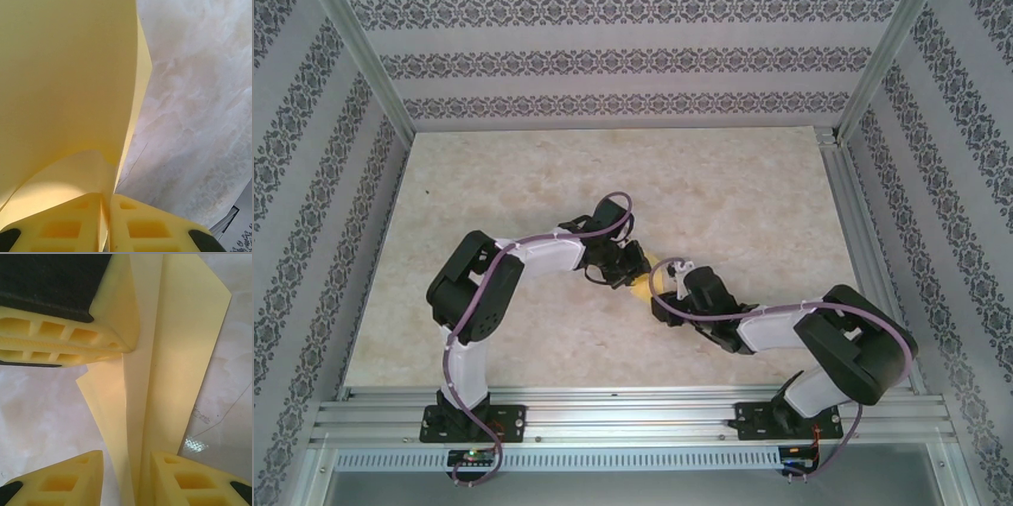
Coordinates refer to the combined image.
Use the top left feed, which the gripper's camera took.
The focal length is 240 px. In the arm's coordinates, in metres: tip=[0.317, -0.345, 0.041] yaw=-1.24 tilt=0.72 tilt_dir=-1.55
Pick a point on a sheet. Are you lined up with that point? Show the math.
Sheet: at (22, 72)
Spot straight below the gripper: (73, 170)
Error right in the picture ~ -0.012 m
Error up in the picture ~ 0.052 m
Picture right, in the arm's axes = (cos(yaw), sin(yaw)) = (cos(-1.24), sin(-1.24)) = (0.325, -0.946)
Picture up, in the arm's axes = (-sin(yaw), cos(yaw)) = (0.946, 0.325)
Move = error right * picture right + error up * picture up = -0.012 * (0.325, -0.946) + 0.052 * (0.946, 0.325) = (0.045, 0.028) m
New position = tip + move = (0.317, -0.345) + (0.045, 0.028) = (0.362, -0.317) m
Distance to move = sqrt(0.045**2 + 0.028**2) = 0.053 m
Lined up (within 0.02 m)? 0.053 >= 0.02, so no
